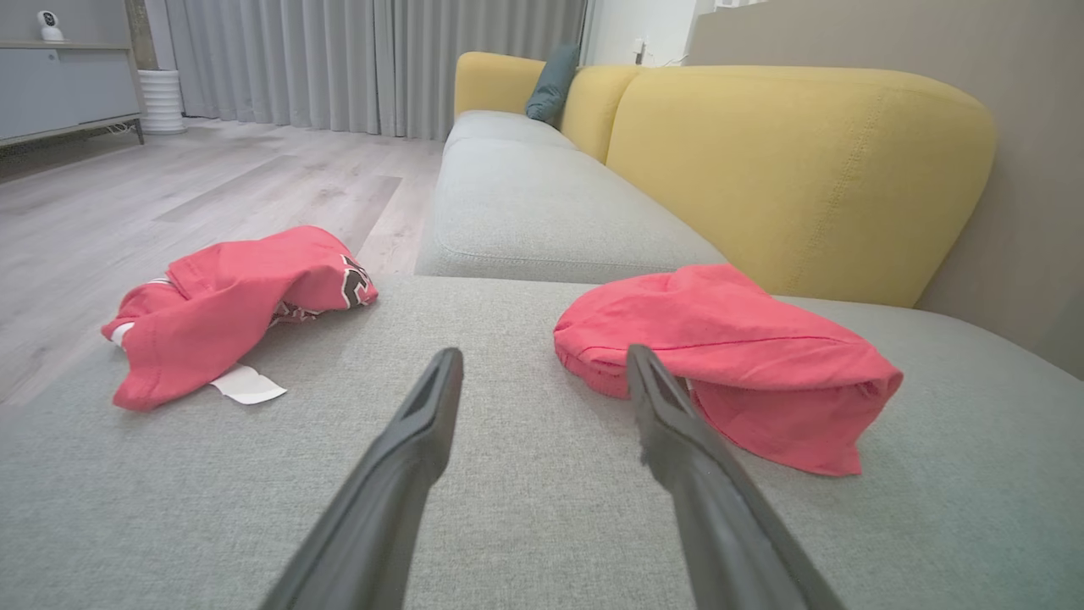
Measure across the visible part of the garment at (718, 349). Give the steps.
True size ≈ 20.0 cm
Edge pixels: (581, 295), (878, 413)
Size in the image = √((878 - 581)² + (413 - 295)²) = 320 px
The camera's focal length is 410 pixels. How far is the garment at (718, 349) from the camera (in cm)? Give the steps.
Distance from the camera = focal length · true size / size in the image = 410 · 20.0 / 320 = 25.6 cm
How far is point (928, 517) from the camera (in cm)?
24.8
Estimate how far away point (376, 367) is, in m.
0.303
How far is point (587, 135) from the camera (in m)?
1.836
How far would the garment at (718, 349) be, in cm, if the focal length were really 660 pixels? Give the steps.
Distance from the camera = focal length · true size / size in the image = 660 · 20.0 / 320 = 41.2 cm
